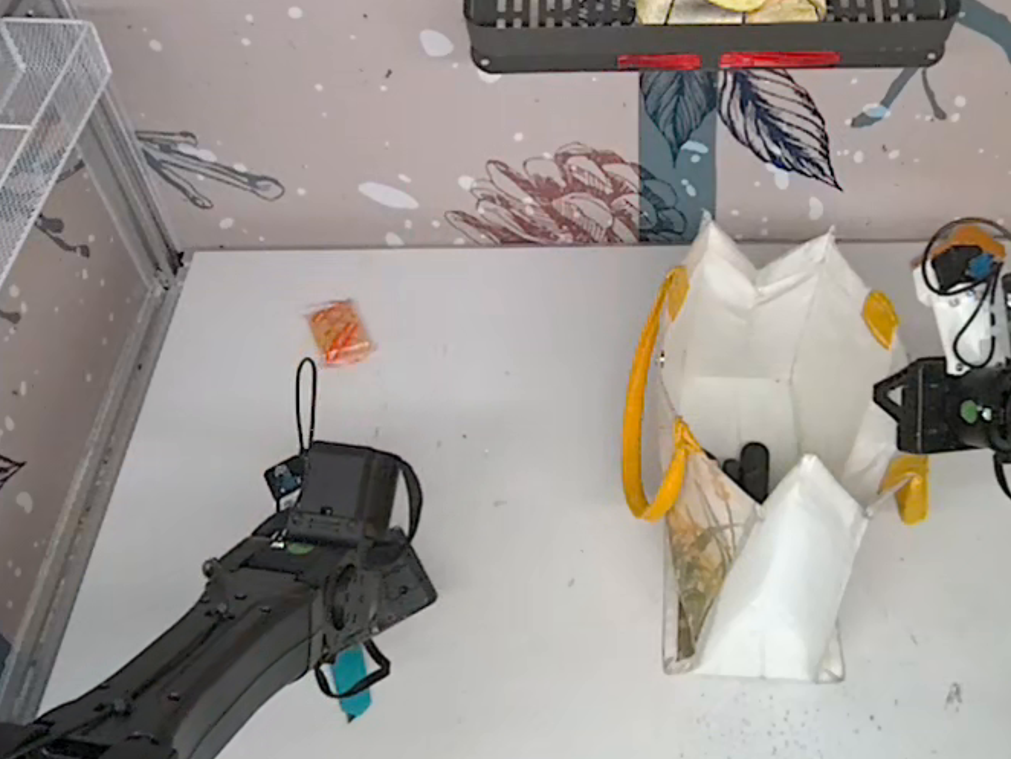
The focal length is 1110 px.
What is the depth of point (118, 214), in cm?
119.5
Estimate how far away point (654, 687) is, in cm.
90.8
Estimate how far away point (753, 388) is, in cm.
109.6
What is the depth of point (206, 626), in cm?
56.5
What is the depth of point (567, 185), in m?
1.23
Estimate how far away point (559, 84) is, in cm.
113.4
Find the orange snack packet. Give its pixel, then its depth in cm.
(342, 335), 113.4 cm
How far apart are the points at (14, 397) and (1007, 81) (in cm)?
101.1
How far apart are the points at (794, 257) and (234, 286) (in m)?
0.67
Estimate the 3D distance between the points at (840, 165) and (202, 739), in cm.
90.7
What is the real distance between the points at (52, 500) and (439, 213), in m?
0.48
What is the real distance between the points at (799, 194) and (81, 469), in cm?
80.2
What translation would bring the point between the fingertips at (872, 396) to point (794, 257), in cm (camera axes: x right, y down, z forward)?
-5.8, -11.3, 2.8
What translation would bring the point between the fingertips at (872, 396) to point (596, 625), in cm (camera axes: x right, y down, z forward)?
-22.3, 19.9, 6.4
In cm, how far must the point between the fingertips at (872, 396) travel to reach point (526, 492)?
33.0
